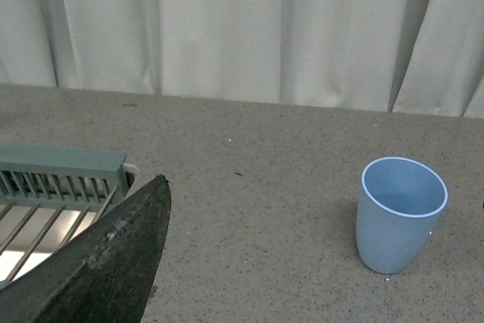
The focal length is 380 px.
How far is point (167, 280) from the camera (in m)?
0.37
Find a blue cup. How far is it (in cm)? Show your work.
Location: (403, 195)
Edge pixels: (394, 272), (408, 159)
Size in pixels = sqrt((408 - 394)**2 + (272 - 159)**2) = 114 px
Actual size ~ 11.5 cm
Distance from the camera = focal length * actual size / size in pixels = 380 * 11.5 / 114 = 38.3 cm
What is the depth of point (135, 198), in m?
0.09
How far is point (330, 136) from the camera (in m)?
0.59
